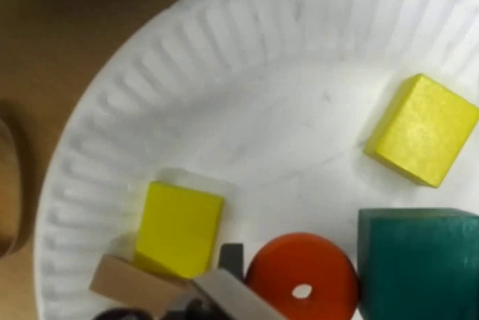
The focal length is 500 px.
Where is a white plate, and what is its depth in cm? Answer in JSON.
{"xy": [238, 95], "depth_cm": 18.2}
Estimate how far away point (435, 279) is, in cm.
13.8
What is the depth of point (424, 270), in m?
0.138
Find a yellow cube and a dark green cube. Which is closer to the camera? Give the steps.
Yellow cube: pixel (429, 120), depth ≈ 17.5 cm
Dark green cube: pixel (419, 243), depth ≈ 13.8 cm
Compare the depths: 13.8 < 17.5
Closer: dark green cube
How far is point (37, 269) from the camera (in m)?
0.174
